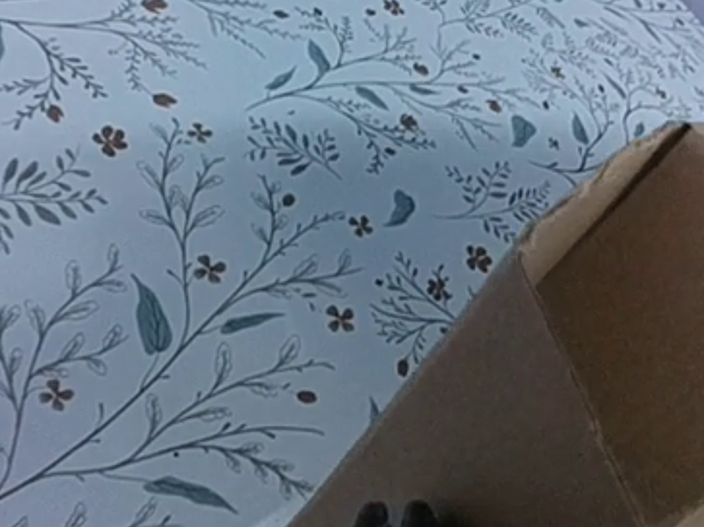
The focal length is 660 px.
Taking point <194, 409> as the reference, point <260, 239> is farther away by 51 mm.
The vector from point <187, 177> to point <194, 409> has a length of 112 mm.
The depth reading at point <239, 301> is 284 mm.
